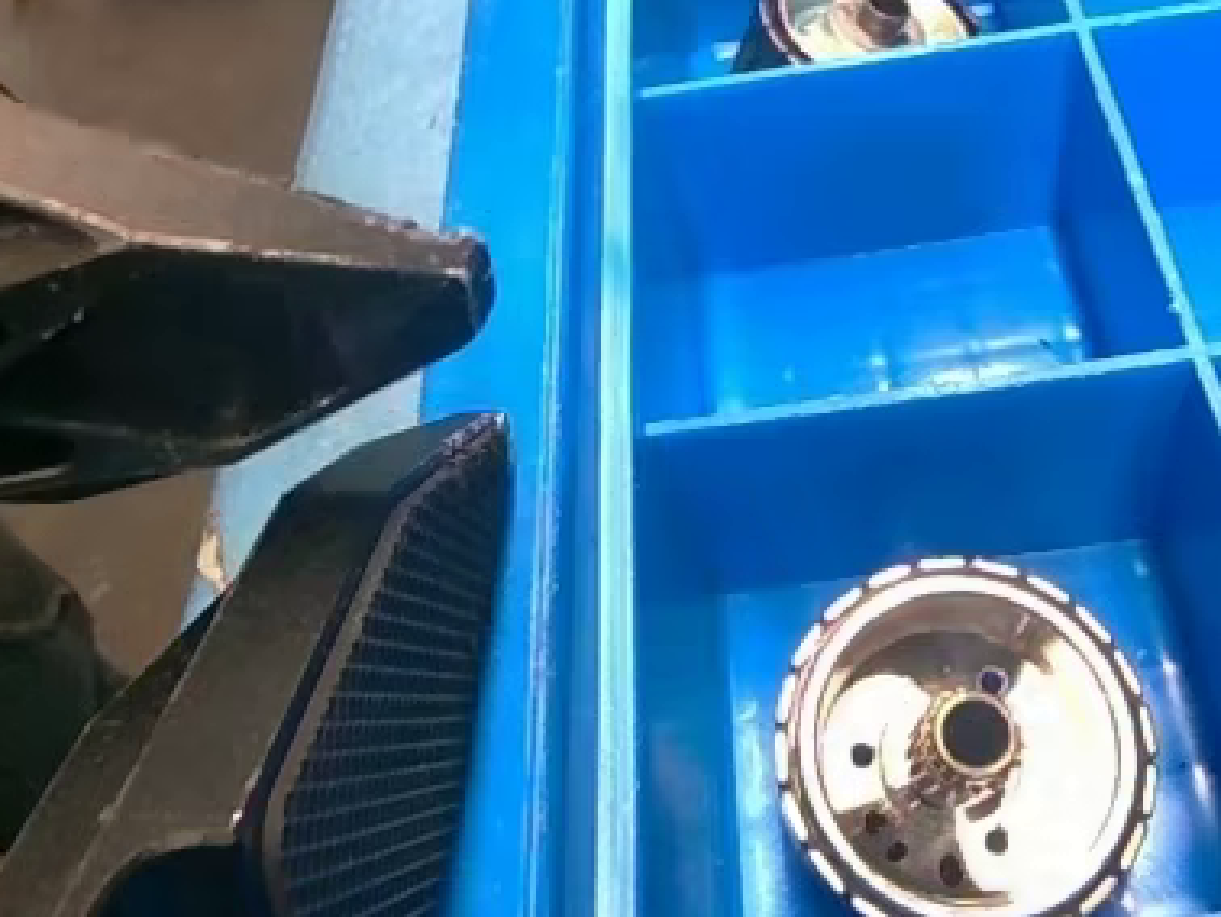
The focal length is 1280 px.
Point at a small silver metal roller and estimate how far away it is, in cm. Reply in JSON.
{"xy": [967, 744], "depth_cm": 13.6}
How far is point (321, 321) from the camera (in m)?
0.092
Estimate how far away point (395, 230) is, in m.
0.092
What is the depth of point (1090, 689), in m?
0.141
